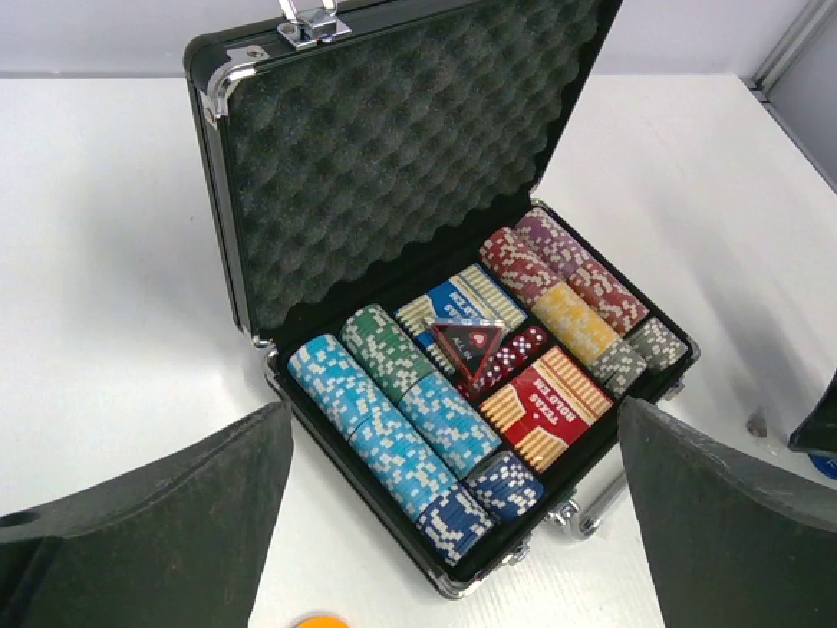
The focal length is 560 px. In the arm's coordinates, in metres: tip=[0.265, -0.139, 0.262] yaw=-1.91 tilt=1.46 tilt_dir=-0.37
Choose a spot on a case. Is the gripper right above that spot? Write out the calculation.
Case: pixel (375, 135)
Going straight down, the gripper lands at: (368, 586)
Error right in the image ≈ -0.030 m
Error up in the image ≈ 0.210 m
Image right, in the arm's axes = (cos(yaw), sin(yaw)) = (cos(-1.91), sin(-1.91)) = (-0.333, -0.943)
Image up, in the arm's axes = (-sin(yaw), cos(yaw)) = (0.943, -0.333)
Move = error right × image right + error up × image up = -0.030 × (-0.333, -0.943) + 0.210 × (0.943, -0.333) = (0.208, -0.042) m
New position = tip + move = (0.265, -0.139) + (0.208, -0.042) = (0.473, -0.181) m
Length of the move = √(0.208² + (-0.042)²) = 0.212 m
Lined up (within 0.02 m)? 0.212 ≥ 0.02, so no
